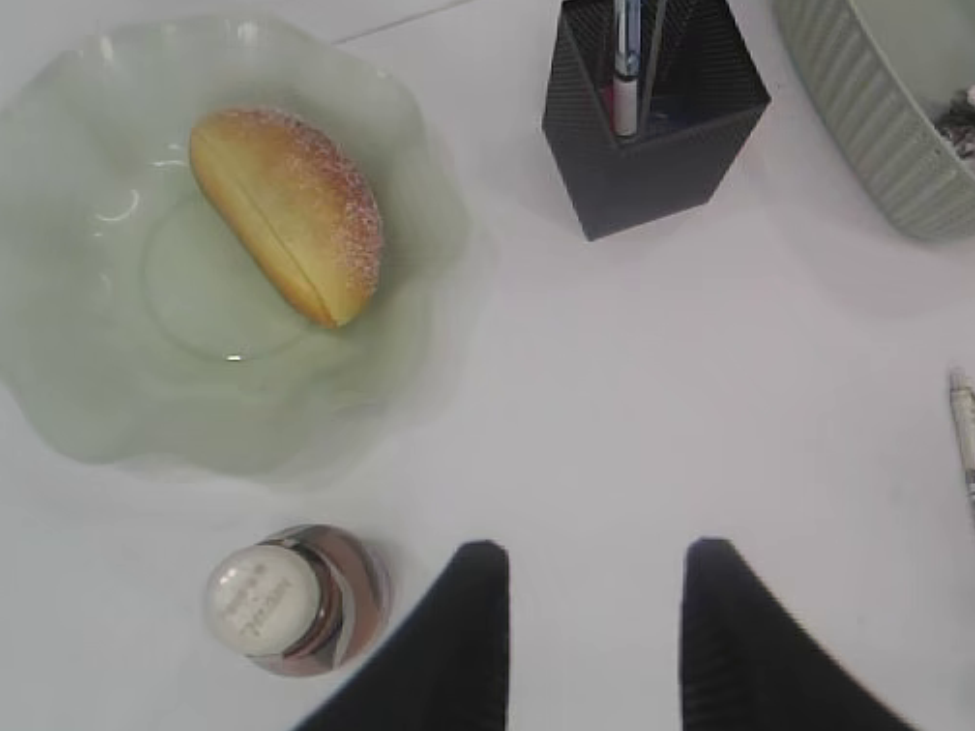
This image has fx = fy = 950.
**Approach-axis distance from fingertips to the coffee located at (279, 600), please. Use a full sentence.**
Along the tool axis, the coffee located at (279, 600) sits beyond the tool tip by 13.7 cm.

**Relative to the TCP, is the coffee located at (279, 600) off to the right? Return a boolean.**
false

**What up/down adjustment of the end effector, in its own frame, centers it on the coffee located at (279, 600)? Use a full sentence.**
In the gripper's own frame, the vertical correction needed to align with the coffee located at (279, 600) is 9.5 cm down.

